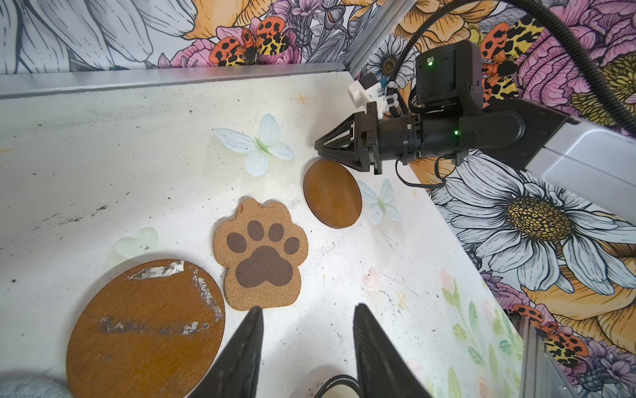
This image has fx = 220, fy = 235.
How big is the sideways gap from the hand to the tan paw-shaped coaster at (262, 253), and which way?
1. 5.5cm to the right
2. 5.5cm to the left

2

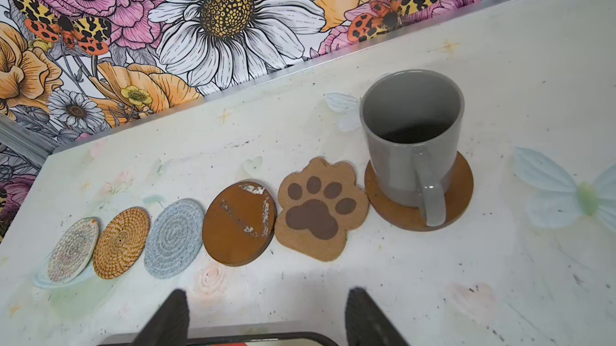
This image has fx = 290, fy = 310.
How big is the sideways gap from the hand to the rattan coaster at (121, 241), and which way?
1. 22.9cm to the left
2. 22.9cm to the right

1

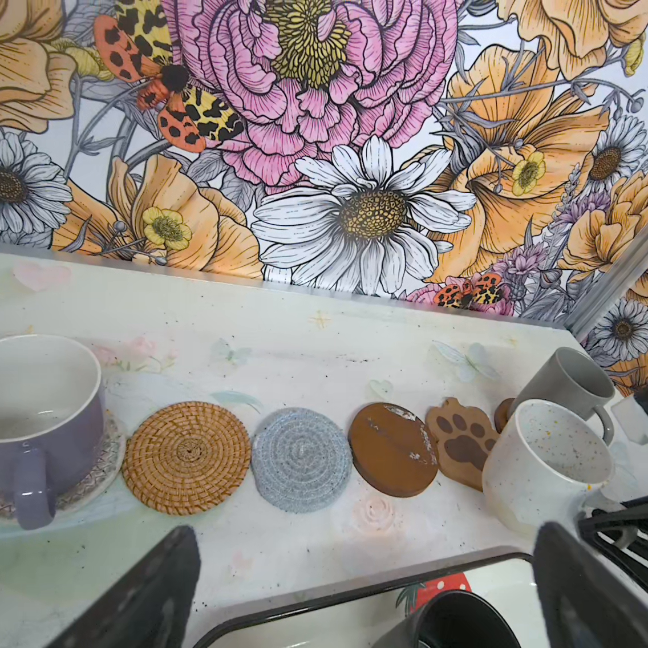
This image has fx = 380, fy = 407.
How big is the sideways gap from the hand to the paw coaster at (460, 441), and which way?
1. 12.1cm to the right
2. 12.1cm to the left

1

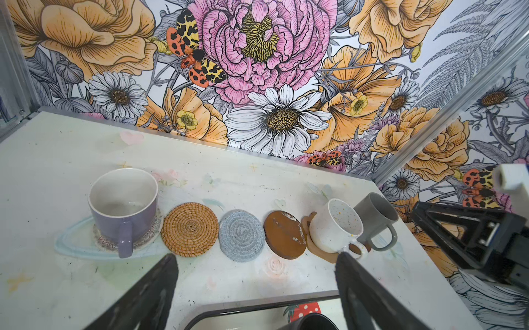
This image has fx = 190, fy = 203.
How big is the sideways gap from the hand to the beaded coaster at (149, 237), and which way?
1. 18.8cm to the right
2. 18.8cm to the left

2

